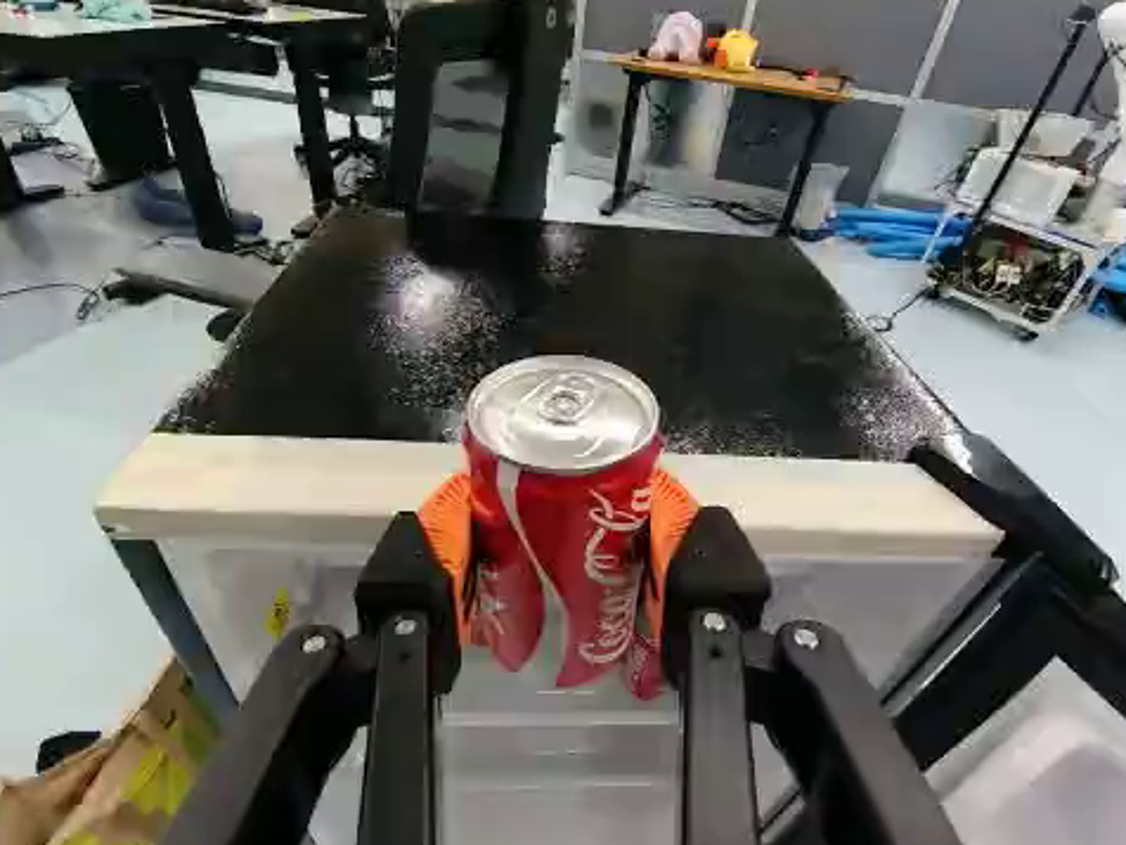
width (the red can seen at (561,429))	4.8 cm
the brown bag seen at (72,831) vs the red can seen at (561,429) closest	The red can
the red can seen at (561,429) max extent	11.2 cm
